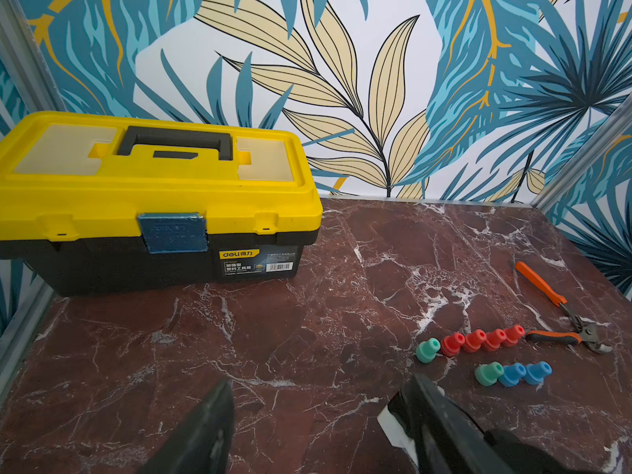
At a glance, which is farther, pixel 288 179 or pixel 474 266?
pixel 474 266

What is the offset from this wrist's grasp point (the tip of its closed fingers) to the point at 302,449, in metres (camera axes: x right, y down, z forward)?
(-0.018, 0.183, 0.217)

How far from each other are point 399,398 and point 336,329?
7.38 inches

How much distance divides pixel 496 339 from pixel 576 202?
623mm

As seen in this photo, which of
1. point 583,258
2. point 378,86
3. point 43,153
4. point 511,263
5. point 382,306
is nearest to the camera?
point 43,153

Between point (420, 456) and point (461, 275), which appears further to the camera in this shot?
point (461, 275)

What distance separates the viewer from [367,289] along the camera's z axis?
1.571 ft

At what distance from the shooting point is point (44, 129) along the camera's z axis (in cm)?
31.3

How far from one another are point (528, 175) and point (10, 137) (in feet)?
3.470

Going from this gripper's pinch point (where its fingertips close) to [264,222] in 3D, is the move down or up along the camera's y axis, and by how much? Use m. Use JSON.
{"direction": "up", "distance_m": 0.067}

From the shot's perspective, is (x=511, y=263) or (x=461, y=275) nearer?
(x=461, y=275)

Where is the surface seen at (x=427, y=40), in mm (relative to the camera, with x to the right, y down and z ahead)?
(202, -332, 475)

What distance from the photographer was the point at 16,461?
26.6 centimetres

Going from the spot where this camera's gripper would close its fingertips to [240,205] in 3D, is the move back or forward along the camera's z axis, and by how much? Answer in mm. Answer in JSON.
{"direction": "forward", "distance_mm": 223}

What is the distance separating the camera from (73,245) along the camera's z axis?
29.6cm

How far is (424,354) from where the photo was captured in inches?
15.79

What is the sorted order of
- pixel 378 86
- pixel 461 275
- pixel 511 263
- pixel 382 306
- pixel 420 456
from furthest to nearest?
pixel 511 263
pixel 461 275
pixel 378 86
pixel 382 306
pixel 420 456

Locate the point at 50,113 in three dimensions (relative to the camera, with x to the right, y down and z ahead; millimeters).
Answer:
(-320, -140, 327)

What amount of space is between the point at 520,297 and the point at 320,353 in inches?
17.60

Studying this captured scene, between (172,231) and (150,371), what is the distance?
6.65 inches

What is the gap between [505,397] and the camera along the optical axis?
39.9cm

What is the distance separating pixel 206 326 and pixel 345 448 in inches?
9.26

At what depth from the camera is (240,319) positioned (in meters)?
0.398

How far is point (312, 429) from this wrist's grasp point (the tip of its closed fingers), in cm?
28.7

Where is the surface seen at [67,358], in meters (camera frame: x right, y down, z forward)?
(-0.300, 0.137, 0.327)

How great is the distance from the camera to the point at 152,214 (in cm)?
29.3

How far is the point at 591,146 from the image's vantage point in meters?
0.704
